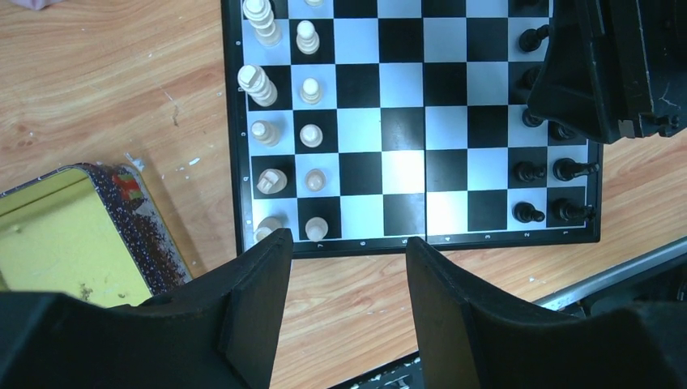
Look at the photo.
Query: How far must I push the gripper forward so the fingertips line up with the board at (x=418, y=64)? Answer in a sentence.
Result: The approach-axis offset between the TCP and the board at (x=418, y=64) is 15.6 cm.
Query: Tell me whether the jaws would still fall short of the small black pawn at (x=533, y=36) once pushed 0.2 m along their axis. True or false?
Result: False.
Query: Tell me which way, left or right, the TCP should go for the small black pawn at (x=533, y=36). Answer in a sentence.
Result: Compared with the jaws, the small black pawn at (x=533, y=36) is off to the right.
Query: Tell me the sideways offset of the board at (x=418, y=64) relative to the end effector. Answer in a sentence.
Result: Laterally, the board at (x=418, y=64) lies away from the gripper tips by 4.8 cm to the right.
